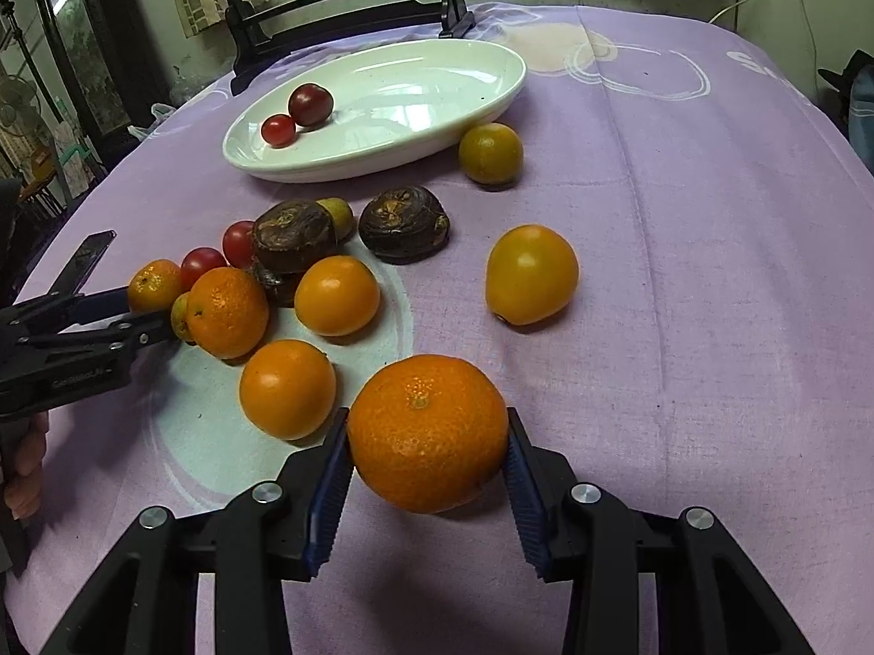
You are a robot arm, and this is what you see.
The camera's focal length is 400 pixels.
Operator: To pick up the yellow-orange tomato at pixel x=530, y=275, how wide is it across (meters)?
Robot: 0.037 m.
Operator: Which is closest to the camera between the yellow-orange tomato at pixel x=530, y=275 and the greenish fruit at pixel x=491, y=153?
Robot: The yellow-orange tomato.
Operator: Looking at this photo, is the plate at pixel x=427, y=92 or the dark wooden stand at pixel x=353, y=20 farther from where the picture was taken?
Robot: The dark wooden stand.
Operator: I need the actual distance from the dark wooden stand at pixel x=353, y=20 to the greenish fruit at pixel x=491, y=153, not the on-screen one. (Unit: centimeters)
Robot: 43.8 cm.
